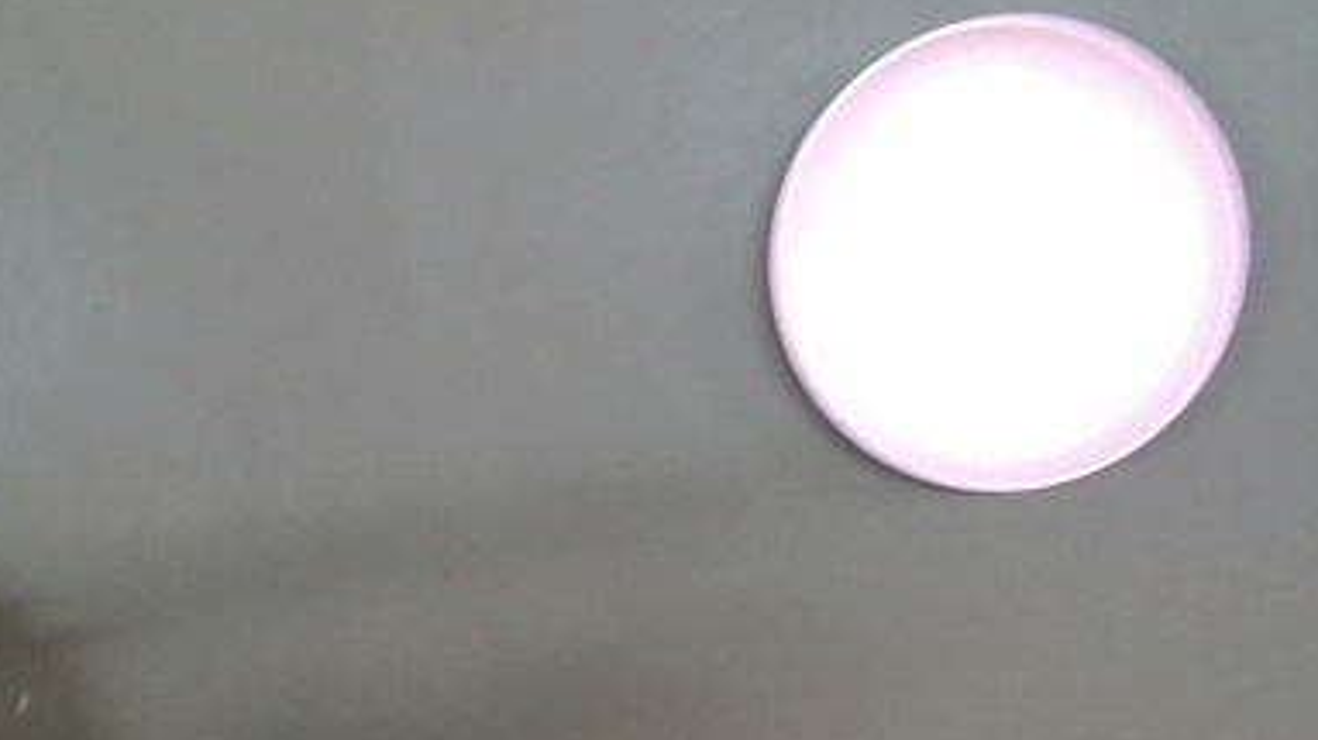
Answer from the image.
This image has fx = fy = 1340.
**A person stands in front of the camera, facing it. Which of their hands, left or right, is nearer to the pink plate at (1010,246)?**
left

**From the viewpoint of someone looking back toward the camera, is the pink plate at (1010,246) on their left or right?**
left

